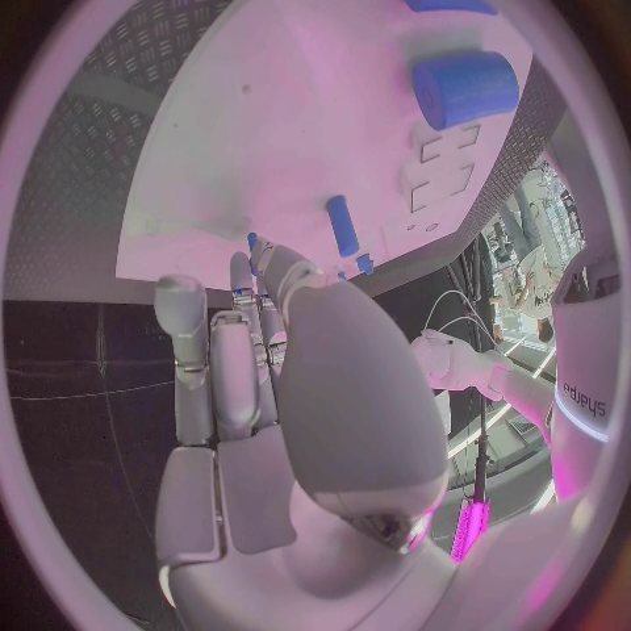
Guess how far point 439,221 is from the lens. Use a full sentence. Point 439,221 is at a depth of 223 millimetres.
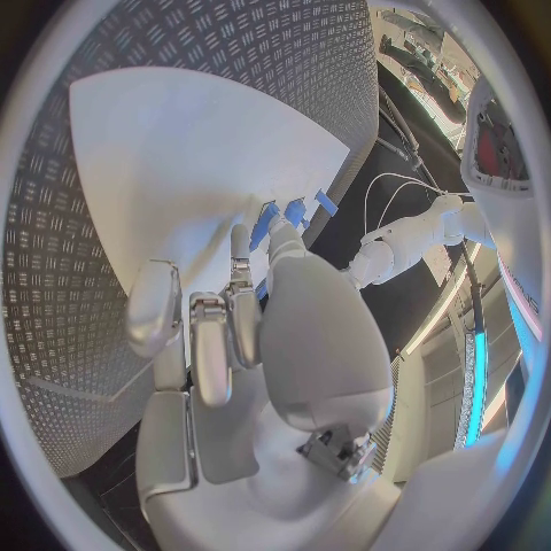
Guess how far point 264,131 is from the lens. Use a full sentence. Point 264,131 is at a depth of 90 millimetres.
